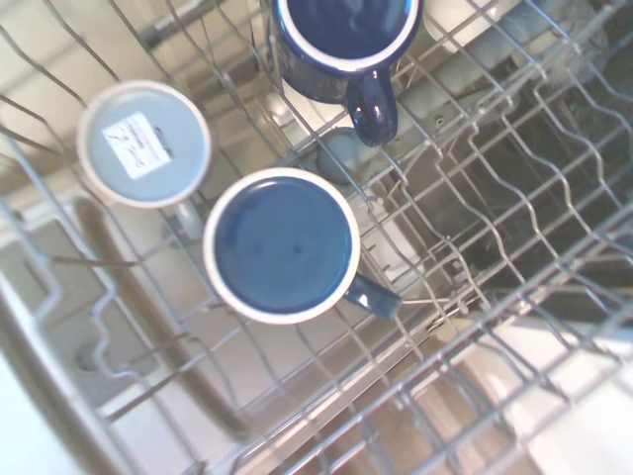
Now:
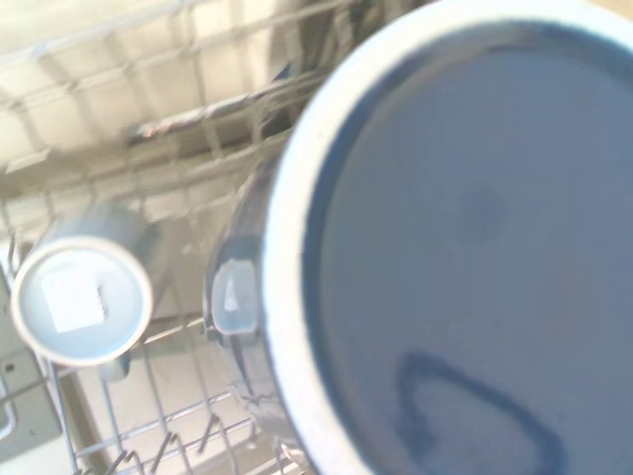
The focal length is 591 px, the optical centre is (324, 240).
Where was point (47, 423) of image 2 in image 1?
[144, 360]
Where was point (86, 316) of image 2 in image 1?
[159, 160]
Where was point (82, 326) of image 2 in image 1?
[158, 171]
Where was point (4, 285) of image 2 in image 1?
[70, 239]
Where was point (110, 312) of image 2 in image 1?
[180, 152]
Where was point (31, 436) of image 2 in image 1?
[131, 376]
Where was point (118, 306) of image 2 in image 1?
[186, 145]
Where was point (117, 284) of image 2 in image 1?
[180, 123]
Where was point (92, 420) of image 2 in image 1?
[185, 353]
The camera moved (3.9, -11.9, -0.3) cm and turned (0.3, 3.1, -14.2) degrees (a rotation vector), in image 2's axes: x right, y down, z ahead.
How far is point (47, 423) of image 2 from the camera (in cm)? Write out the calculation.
In image 1: (144, 360)
Lens distortion: small
Corrected for the turn = (144, 360) rotated by (-0.3, -3.1, 14.2) degrees = (84, 313)
Disparity in y = 313 − 423 = -110 px
Pixels from centre = 313 − 240 = 73 px
Depth = (focal length × move down − pixels from centre × move ahead) / disparity = (591 × (-11.9) − 73 × (-0.3)) / (-110) = (-7032.9 − (-21.9)) / (-110) = -7011 / (-110) = 63.7 cm
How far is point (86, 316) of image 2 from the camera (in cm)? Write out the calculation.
In image 1: (159, 160)
Lens distortion: small
Corrected for the turn = (159, 160) rotated by (-0.3, -3.1, 14.2) degrees = (149, 119)
Disparity in y = 119 − 316 = -197 px
Pixels from centre = 119 − 240 = -121 px
Depth = (focal length × move down − pixels from centre × move ahead) / disparity = (591 × (-11.9) − (-121) × (-0.3)) / (-197) = (-7032.9 − 36.3) / (-197) = -7069.2 / (-197) = 35.9 cm
